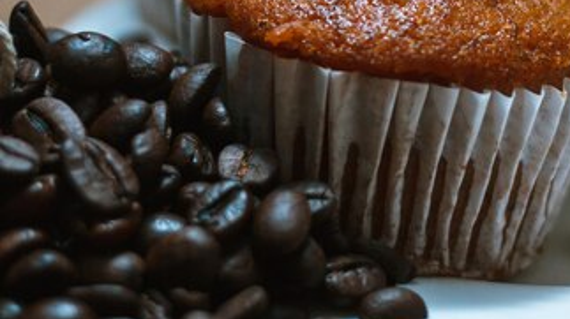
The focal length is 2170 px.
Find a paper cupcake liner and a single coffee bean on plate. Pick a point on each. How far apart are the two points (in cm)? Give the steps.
Paper cupcake liner: pixel (415, 148), depth ≈ 34.4 cm
Single coffee bean on plate: pixel (392, 307), depth ≈ 32.7 cm
Difference across the image ≈ 2.3 cm
Depth difference = 34.4 − 32.7 = 1.7 cm
Total distance = √(difference across the image² + depth difference²) = √(2.3² + 1.7²) = 2.9 cm
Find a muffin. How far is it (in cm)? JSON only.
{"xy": [412, 74], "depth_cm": 33.7}
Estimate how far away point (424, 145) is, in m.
0.343
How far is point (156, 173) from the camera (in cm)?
33.1
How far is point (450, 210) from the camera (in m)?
0.349
